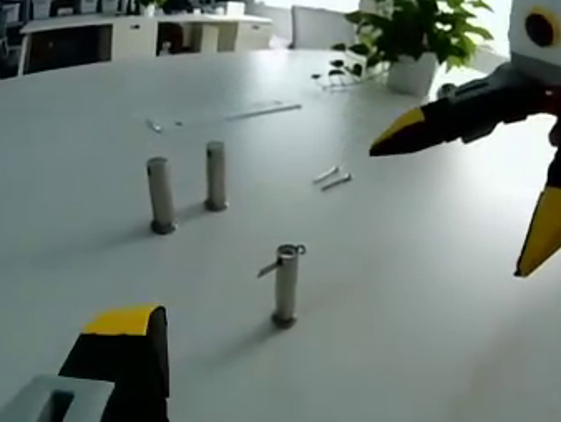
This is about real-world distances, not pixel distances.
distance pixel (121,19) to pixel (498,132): 2.693 m
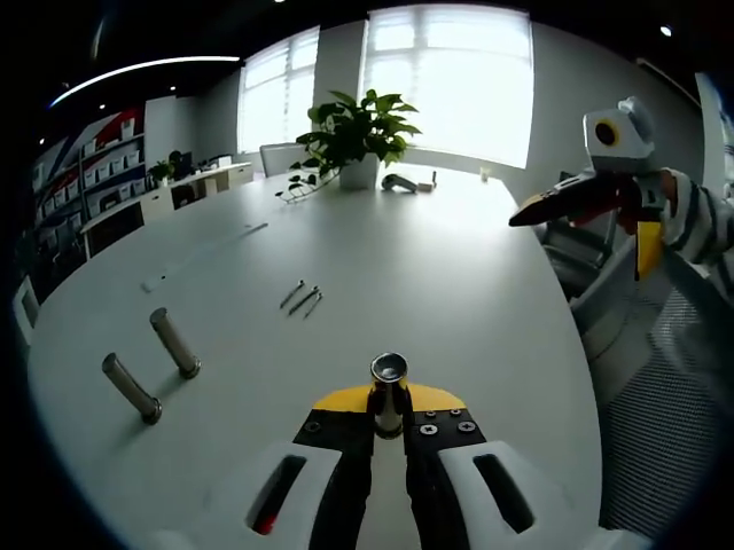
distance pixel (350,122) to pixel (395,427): 0.818 m
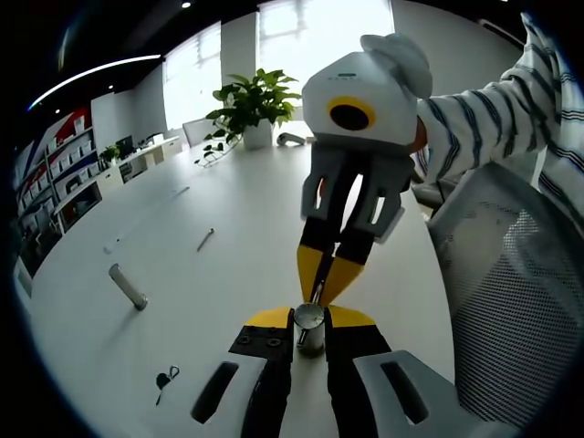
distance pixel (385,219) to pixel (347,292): 0.107 m
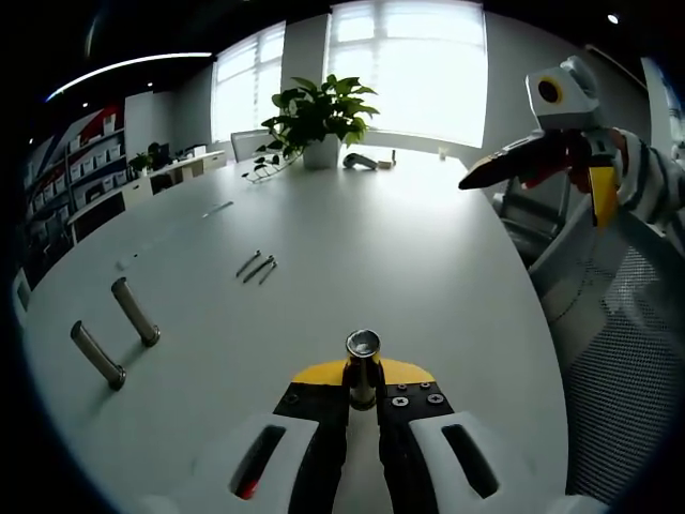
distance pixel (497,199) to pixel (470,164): 1.163 m
